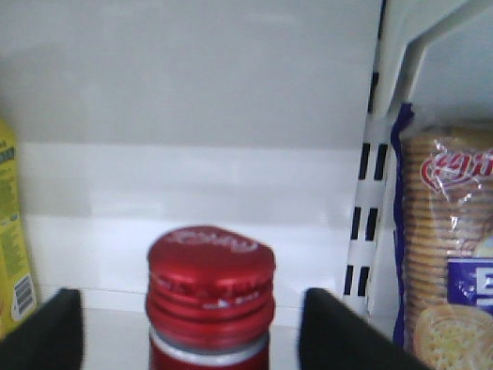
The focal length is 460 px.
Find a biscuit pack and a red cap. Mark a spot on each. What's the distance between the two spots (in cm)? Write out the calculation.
Biscuit pack: at (451, 268), depth: about 26.1 cm
Red cap: at (211, 271), depth: about 8.6 cm
Difference across the image: about 14.3 cm
Depth difference = 26.1 - 8.6 = 17.5 cm
Distance = sqrt(difference across the image^2 + depth difference^2) = sqrt(14.3^2 + 17.5^2) = 22.6 cm
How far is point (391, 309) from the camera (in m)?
0.362
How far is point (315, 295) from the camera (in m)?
0.111
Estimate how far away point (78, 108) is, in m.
0.354
